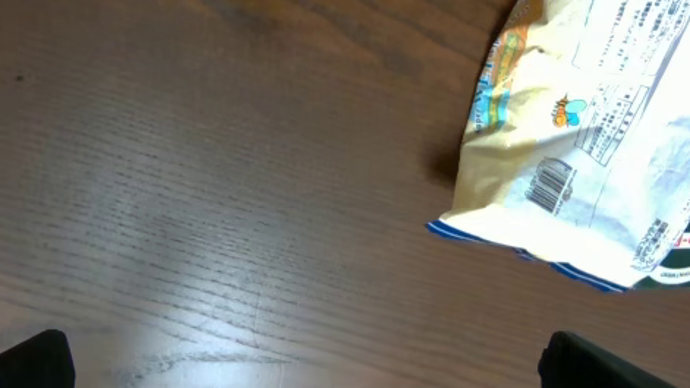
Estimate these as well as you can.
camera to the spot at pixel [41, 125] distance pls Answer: roughly 222 millimeters
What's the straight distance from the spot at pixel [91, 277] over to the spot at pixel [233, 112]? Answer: roughly 122 millimeters
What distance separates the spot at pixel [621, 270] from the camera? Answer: roughly 247 millimeters
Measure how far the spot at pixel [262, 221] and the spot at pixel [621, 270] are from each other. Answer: roughly 184 millimeters
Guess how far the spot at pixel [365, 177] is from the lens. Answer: roughly 262 millimeters
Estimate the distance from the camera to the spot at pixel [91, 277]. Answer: roughly 251 millimeters
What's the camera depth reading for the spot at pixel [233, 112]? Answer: roughly 238 millimeters
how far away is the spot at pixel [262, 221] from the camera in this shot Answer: roughly 259 millimeters
